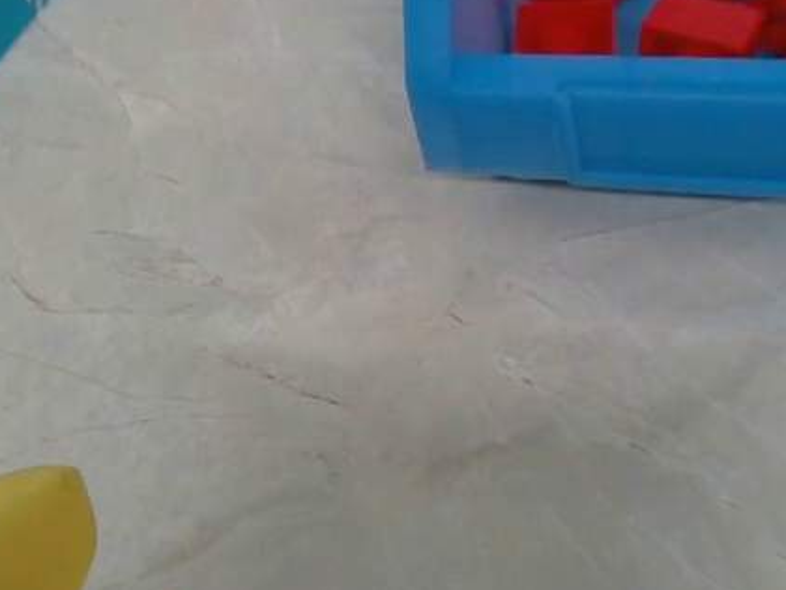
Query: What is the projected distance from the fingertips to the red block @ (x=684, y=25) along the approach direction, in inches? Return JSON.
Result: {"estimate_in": 6.0}
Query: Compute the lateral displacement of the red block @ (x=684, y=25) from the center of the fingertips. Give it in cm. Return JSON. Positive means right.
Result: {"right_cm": 6.8}
